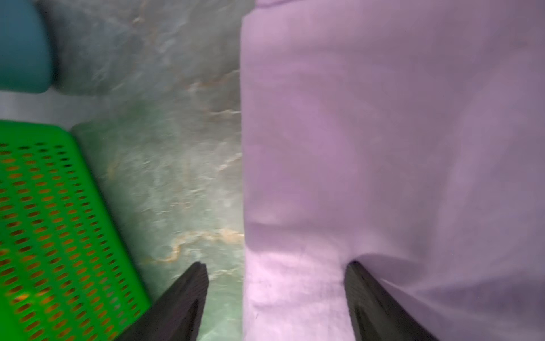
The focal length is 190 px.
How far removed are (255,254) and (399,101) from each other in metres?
0.111

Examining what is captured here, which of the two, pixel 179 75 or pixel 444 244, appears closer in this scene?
pixel 444 244

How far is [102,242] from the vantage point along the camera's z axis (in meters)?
0.203

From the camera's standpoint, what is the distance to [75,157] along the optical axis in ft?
0.692

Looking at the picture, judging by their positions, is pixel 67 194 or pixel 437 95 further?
pixel 67 194

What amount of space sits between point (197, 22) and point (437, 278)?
17.6 cm

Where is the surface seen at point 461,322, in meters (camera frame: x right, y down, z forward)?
(0.085, 0.064, 0.084)

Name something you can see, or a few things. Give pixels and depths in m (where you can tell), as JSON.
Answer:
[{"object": "blue pot", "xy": [20, 44]}, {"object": "lavender pants", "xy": [383, 148], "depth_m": 0.085}, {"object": "green basket", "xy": [59, 207], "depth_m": 0.184}]

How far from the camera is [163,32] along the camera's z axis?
12.7cm

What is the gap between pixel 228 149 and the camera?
0.124 metres

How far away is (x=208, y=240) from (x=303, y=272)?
0.080 metres

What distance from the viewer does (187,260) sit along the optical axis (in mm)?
171

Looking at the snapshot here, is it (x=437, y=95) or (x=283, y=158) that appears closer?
(x=437, y=95)

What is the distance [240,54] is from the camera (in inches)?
4.17

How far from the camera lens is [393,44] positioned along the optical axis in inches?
2.99

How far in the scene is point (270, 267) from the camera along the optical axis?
0.122m

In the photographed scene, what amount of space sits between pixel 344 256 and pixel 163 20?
175 mm

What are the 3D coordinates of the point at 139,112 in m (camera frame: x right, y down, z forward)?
(-0.108, -0.043, 0.157)
